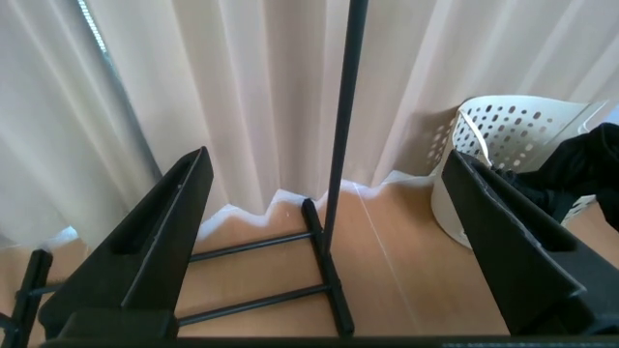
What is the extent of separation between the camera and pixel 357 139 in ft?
3.000

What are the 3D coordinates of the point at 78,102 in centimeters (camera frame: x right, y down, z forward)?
(-46.3, -14.3, 63.8)

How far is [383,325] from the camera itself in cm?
78.1

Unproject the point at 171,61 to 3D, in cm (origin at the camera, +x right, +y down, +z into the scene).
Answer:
(-25.7, -21.4, 60.0)

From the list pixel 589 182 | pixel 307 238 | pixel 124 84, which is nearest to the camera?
pixel 124 84

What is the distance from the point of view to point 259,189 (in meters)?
0.879

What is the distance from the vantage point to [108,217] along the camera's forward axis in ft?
2.748

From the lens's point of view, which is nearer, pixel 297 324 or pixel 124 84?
pixel 124 84

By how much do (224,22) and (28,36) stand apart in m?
0.342

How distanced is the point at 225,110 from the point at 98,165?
1.163ft

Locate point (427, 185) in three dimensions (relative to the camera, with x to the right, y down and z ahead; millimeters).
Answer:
(419, 41, 1089)

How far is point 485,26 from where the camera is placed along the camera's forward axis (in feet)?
2.270

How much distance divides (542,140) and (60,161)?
49.96 inches

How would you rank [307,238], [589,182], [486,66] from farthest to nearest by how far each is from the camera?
[307,238], [486,66], [589,182]

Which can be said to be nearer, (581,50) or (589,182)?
(589,182)

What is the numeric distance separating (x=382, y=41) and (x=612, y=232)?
971mm

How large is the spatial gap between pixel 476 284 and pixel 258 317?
0.590m

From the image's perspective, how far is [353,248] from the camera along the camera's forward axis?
3.032 feet

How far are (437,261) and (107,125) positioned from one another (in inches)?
35.17

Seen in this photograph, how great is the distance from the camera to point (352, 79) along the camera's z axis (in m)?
0.457

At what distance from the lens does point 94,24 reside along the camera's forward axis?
485mm

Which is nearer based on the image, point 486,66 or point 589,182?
point 589,182

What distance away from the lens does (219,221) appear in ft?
3.195
